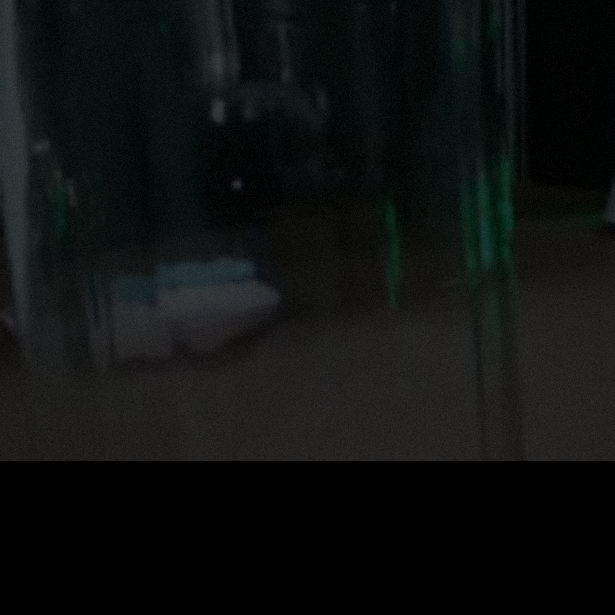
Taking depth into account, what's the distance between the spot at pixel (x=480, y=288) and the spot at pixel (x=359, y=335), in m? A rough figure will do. 0.02 m
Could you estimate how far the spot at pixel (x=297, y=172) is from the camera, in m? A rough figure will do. 0.10 m
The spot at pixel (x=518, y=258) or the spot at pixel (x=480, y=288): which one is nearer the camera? the spot at pixel (x=480, y=288)
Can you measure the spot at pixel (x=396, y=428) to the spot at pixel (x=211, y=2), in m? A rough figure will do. 0.06 m
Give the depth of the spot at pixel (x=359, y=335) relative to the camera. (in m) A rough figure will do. 0.10 m
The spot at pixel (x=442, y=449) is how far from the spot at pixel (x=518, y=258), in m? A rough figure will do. 0.55 m
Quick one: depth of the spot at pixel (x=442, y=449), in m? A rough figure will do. 0.10 m
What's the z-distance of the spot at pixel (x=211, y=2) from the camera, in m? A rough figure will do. 0.10 m
